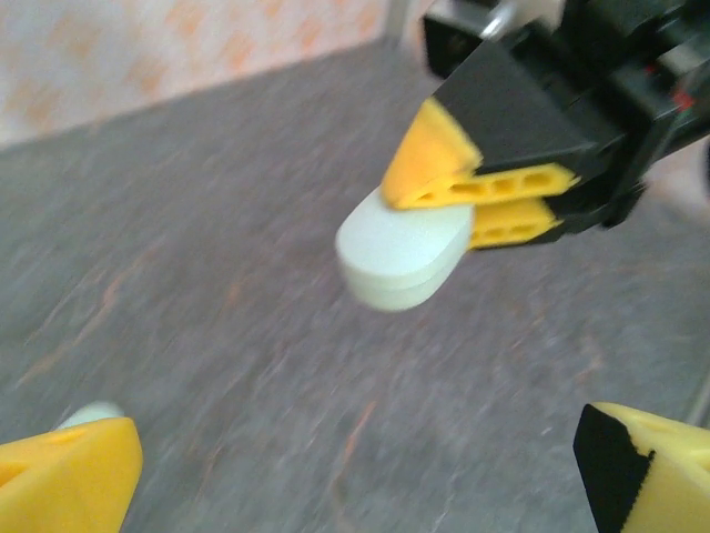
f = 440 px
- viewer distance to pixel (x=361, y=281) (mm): 155
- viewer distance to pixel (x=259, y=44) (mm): 687
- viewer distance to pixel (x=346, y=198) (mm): 533
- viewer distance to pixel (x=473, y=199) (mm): 158
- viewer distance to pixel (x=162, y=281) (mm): 422
